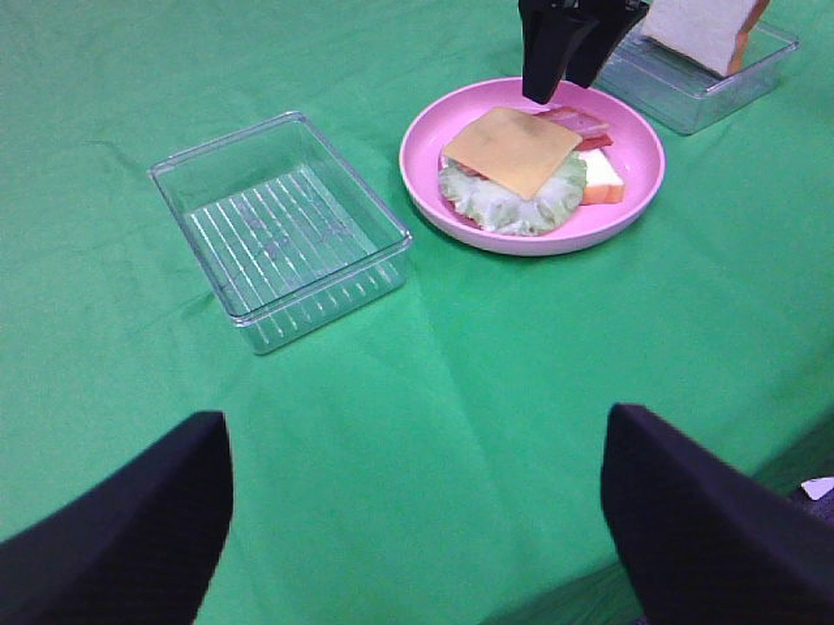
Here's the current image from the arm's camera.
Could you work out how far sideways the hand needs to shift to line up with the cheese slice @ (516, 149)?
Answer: Right 3.5 inches
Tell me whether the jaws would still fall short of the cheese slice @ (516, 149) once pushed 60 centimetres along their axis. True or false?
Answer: False
